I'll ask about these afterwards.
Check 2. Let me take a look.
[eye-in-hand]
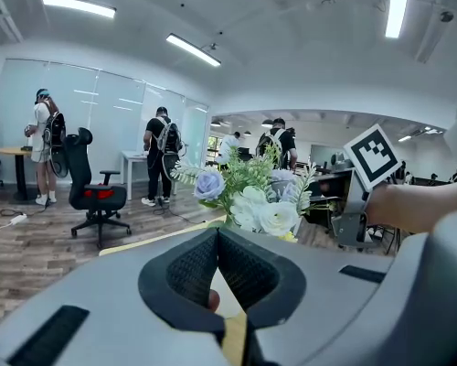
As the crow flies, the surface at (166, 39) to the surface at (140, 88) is one hundred fifty centimetres.
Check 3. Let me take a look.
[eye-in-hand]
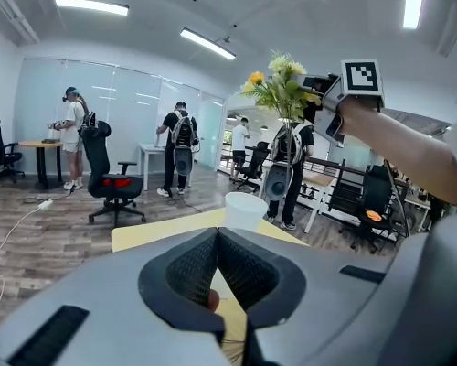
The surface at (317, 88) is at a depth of twenty centimetres.
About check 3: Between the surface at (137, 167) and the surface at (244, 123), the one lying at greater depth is the surface at (244, 123).
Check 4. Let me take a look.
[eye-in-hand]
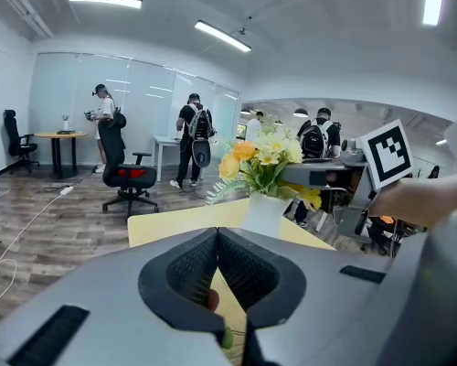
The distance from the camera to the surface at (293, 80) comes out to two hundred eighty-seven centimetres.
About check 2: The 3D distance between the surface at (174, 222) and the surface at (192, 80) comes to four hundred centimetres.
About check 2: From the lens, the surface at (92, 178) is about two hundred thirty centimetres away.
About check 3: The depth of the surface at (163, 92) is two hundred eighty-two centimetres.
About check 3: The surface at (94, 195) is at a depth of one hundred eleven centimetres.
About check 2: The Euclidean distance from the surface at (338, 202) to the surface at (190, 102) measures four hundred fifty-three centimetres.
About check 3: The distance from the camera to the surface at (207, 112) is three hundred ninety-nine centimetres.
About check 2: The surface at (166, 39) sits two hundred twelve centimetres from the camera.
